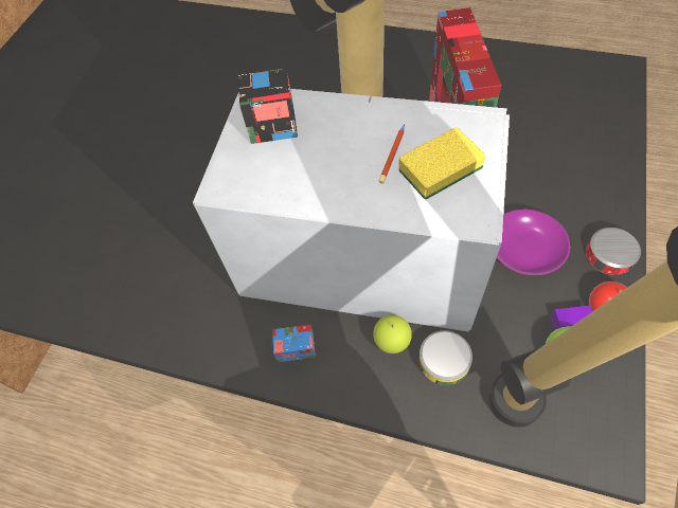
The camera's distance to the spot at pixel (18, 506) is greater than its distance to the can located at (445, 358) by 716 mm.
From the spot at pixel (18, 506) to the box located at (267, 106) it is 1521 mm.
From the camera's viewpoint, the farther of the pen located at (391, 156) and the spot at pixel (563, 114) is the spot at pixel (563, 114).
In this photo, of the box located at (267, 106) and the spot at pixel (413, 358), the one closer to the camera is the box located at (267, 106).
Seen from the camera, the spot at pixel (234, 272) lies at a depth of 922 mm.
